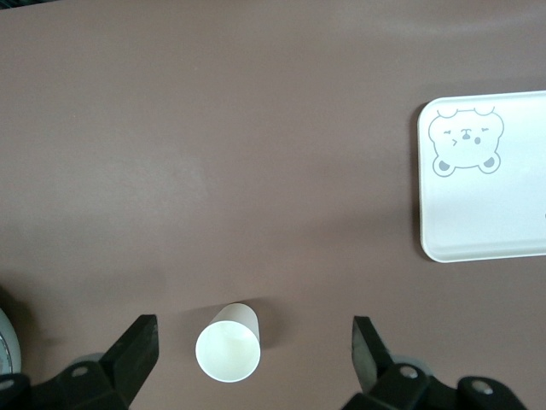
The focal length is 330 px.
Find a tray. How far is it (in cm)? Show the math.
Pixel: (482, 143)
Endpoints: (481, 95), (485, 258)
Span in the image = sqrt((485 - 481)^2 + (258 - 95)^2) = 163 px
Physical span: about 22.3 cm
Depth = focal length * physical span / span in the image = 330 * 22.3 / 163 = 45.1 cm
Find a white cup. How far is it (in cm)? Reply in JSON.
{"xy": [228, 343], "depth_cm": 46.1}
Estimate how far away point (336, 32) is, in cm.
43.3
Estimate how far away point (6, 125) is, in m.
0.44
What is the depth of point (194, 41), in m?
0.43
